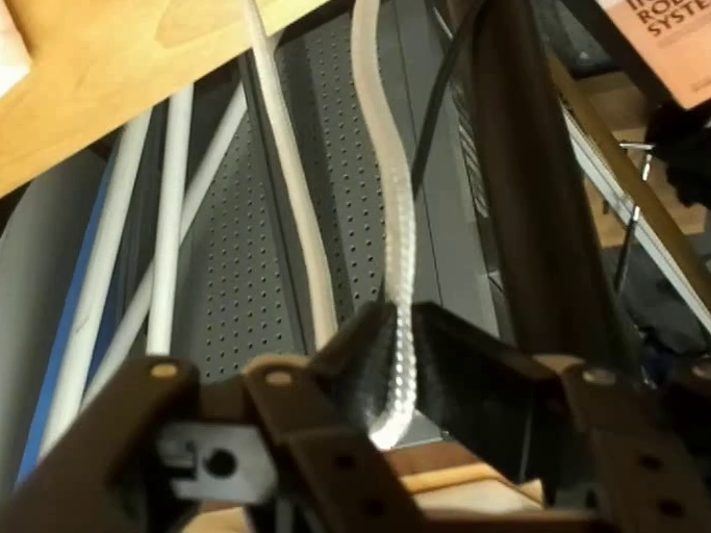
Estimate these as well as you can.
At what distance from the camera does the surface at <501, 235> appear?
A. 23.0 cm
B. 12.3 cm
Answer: A. 23.0 cm
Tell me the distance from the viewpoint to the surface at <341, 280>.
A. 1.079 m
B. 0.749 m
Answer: A. 1.079 m
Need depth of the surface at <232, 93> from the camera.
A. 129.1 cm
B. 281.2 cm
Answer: A. 129.1 cm
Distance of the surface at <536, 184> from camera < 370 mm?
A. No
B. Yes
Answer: B. Yes
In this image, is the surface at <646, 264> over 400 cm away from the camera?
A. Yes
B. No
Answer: B. No
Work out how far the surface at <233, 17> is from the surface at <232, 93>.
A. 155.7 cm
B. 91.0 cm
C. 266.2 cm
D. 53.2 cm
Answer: B. 91.0 cm
